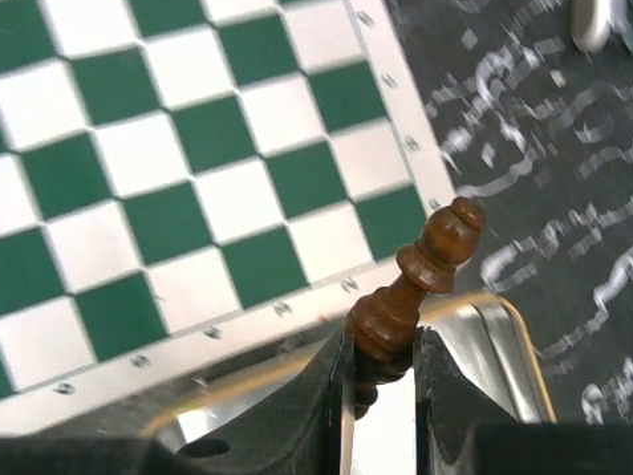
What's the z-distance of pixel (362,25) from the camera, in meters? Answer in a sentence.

Looking through the camera, pixel (362,25) is about 0.329 m away.

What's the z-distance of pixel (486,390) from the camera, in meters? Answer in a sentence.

Looking through the camera, pixel (486,390) is about 0.306 m away.

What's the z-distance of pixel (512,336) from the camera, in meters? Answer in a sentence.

Looking through the camera, pixel (512,336) is about 0.269 m away.

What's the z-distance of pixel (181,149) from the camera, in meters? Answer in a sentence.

Looking through the camera, pixel (181,149) is about 0.313 m away.

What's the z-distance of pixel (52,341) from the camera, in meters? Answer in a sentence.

Looking through the camera, pixel (52,341) is about 0.298 m away.

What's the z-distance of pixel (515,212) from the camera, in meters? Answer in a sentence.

Looking through the camera, pixel (515,212) is about 0.323 m away.

